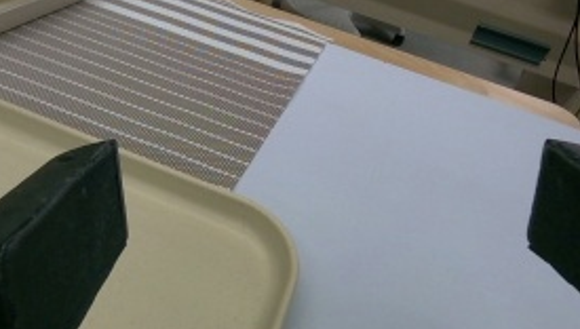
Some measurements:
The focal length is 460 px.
The depth of the striped grey placemat at <159, 79> is 28.2 centimeters.
The nearer to the camera, of the surface at <207, 169> and the surface at <214, 49>, is the surface at <207, 169>.
For the surface at <195, 233> versus the surface at <462, 184>, closer to the camera is the surface at <195, 233>.
The distance from the camera to the surface at <190, 214> is 19.9 centimeters.
Seen from the camera, the surface at <58, 72> lies at a depth of 26.1 centimeters.
